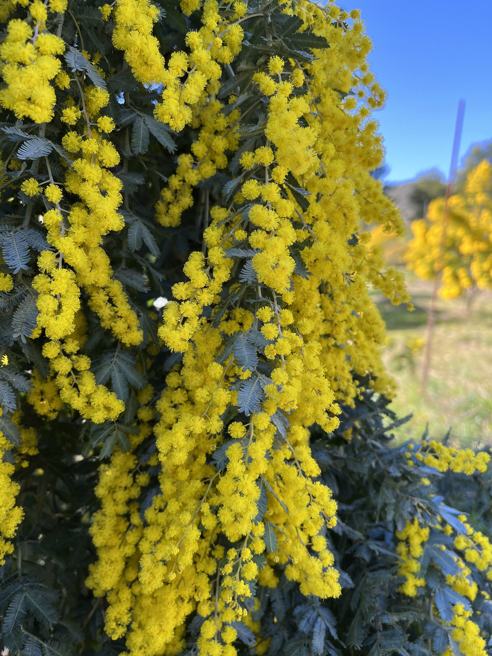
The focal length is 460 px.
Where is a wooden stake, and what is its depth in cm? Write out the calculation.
Pixel: (442, 245)
Opposite edges: (422, 393), (462, 99)
Size in pixels = √((462 - 422)² + (393 - 99)²) = 297 px
True size ≈ 165.0 cm
Distance from the camera = focal length × true size / size in pixels = 460 × 165.0 / 297 = 255.6 cm
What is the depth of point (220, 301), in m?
0.69
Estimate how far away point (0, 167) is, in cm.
62.8
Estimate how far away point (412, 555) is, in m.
0.81
